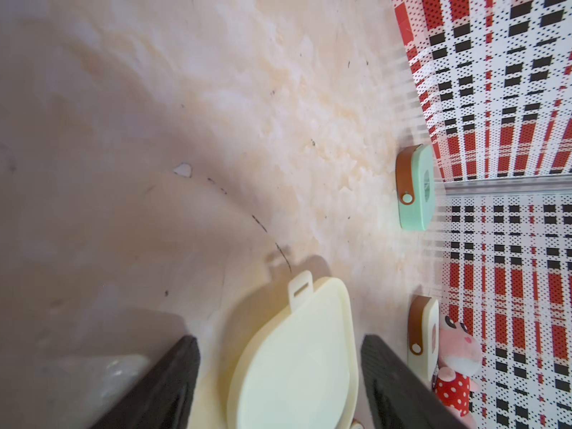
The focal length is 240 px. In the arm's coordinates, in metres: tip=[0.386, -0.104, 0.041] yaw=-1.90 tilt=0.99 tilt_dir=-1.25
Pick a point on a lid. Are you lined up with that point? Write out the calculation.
Lid: at (295, 379)
Where the gripper would land if lowered straight down: (233, 330)
Error right in the image ≈ 0.035 m
Error up in the image ≈ -0.032 m
Image right, in the arm's axes = (cos(yaw), sin(yaw)) = (cos(-1.90), sin(-1.90)) = (-0.323, -0.946)
Image up, in the arm's axes = (-sin(yaw), cos(yaw)) = (0.946, -0.323)
Move = error right · image right + error up · image up = 0.035 · (-0.323, -0.946) + (-0.032) · (0.946, -0.323) = (-0.042, -0.023) m
Goal = tip + move = (0.386, -0.104) + (-0.042, -0.023) = (0.344, -0.127) m
Distance to move = √((-0.042)² + (-0.023)²) = 0.048 m
Lined up (within 0.02 m)? 0.048 ≥ 0.02, so no
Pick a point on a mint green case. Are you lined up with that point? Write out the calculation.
Mint green case: at (416, 213)
Where the gripper would land if lowered straight down: (233, 330)
Error right in the image ≈ 0.285 m
Error up in the image ≈ 0.062 m
Image right, in the arm's axes = (cos(yaw), sin(yaw)) = (cos(-1.90), sin(-1.90)) = (-0.323, -0.946)
Image up, in the arm's axes = (-sin(yaw), cos(yaw)) = (0.946, -0.323)
Move = error right · image right + error up · image up = 0.285 · (-0.323, -0.946) + 0.062 · (0.946, -0.323) = (-0.033, -0.290) m
Goal = tip + move = (0.386, -0.104) + (-0.033, -0.290) = (0.353, -0.394) m
Distance to move = √((-0.033)² + (-0.290)²) = 0.292 m
Lined up (within 0.02 m)? 0.292 ≥ 0.02, so no
